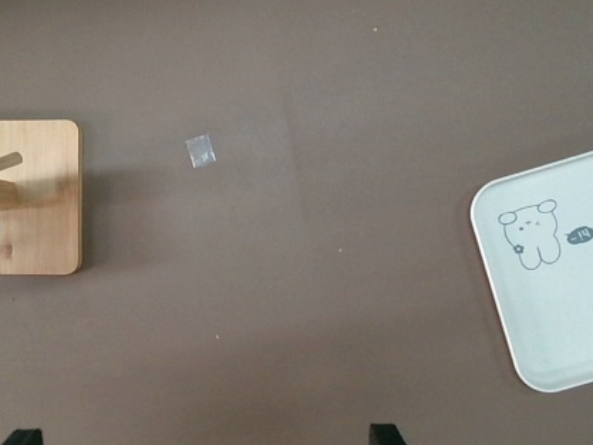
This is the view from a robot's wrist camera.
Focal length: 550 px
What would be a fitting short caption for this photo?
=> Wooden stand and cartoon tray on a brown surface
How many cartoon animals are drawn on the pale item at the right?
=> One
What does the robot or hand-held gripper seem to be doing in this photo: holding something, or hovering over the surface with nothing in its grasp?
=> Hovering with nothing grasped
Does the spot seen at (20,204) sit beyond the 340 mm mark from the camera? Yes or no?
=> Yes
